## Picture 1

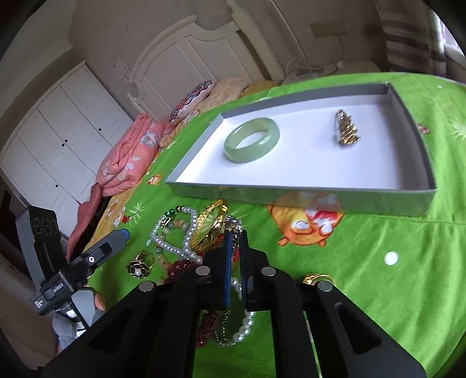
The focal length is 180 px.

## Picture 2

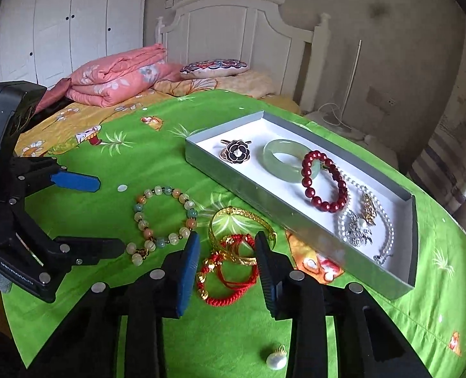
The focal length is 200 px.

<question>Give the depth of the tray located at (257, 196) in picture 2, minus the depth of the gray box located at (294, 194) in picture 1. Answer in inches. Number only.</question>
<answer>2.1</answer>
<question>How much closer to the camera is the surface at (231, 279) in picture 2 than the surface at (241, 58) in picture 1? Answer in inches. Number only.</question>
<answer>27.8</answer>
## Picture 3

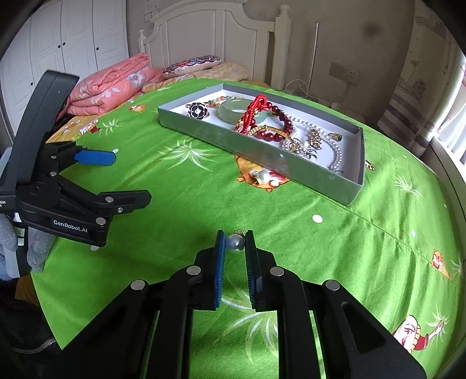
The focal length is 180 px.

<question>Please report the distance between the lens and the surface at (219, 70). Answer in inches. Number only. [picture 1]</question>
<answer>38.3</answer>
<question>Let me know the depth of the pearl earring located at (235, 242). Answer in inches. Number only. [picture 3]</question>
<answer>4.6</answer>
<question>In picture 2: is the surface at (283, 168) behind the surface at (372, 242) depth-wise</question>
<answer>yes</answer>
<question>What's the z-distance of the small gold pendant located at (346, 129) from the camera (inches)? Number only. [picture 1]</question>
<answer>6.2</answer>
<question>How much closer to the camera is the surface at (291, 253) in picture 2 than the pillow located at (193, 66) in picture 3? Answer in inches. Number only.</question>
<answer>25.4</answer>
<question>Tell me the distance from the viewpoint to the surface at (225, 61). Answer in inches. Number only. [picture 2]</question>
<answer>36.1</answer>
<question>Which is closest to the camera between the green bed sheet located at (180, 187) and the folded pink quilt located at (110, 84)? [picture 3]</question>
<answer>green bed sheet</answer>
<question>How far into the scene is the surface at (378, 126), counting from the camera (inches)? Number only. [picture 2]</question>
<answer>30.5</answer>
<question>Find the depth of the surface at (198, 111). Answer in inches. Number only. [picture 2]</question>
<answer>14.4</answer>
